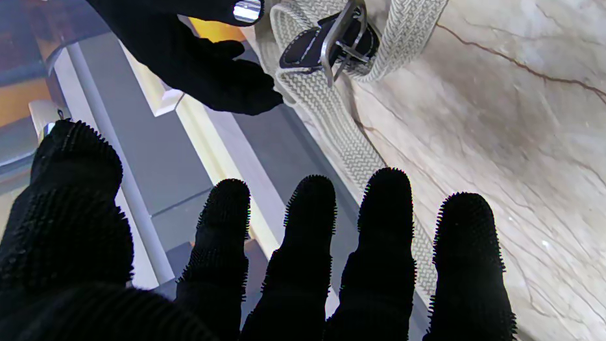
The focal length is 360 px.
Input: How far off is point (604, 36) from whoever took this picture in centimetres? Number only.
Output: 12.6
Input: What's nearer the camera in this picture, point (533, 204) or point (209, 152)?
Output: point (533, 204)
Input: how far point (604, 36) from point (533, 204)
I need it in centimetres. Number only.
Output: 9.7
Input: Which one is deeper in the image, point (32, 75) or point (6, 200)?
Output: point (32, 75)
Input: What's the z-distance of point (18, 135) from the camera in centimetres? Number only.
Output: 43.5
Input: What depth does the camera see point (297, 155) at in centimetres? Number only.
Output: 47.8
